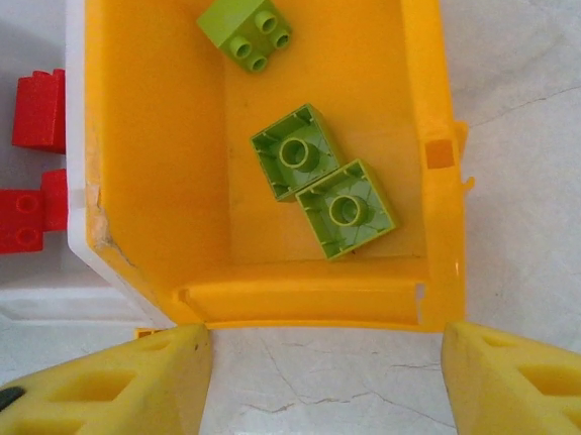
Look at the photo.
In camera directions, the lime green brick at (244,23) must be moved to the red lego at (38,119) by 12 centimetres to the left, 3 centimetres down and 4 centimetres forward.
In the image, the sideways direction away from the orange bin at (187,222) for the gripper is right.
Along the image's vertical axis, the red lego at (38,119) is displaced from the orange bin at (187,222) in this direction: up.
